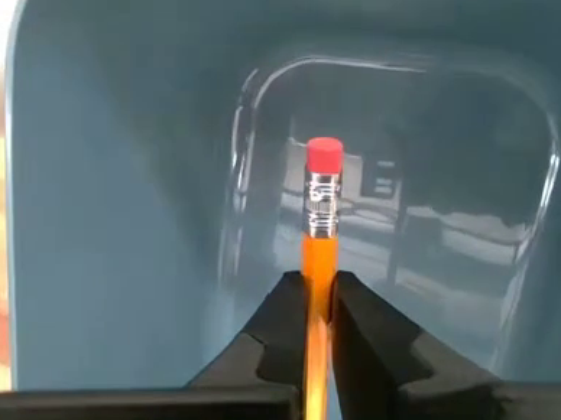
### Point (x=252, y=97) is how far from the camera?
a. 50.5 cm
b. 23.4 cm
b. 23.4 cm

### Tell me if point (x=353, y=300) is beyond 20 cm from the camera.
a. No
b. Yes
a. No

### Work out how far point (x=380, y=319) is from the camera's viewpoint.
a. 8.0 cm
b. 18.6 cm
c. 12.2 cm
a. 8.0 cm

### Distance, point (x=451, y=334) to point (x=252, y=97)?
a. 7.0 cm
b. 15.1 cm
b. 15.1 cm

